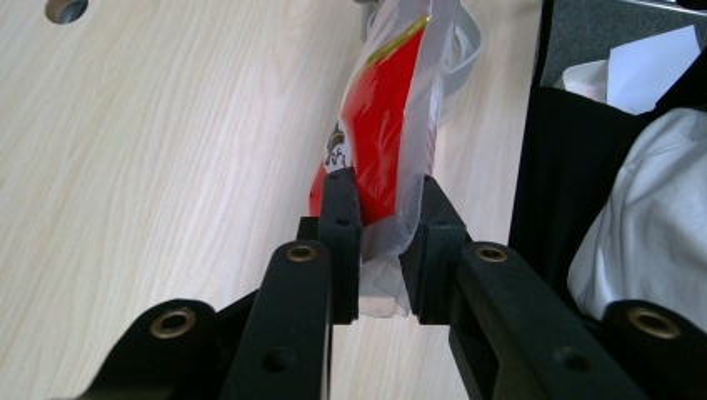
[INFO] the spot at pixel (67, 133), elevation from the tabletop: 0.0 centimetres.
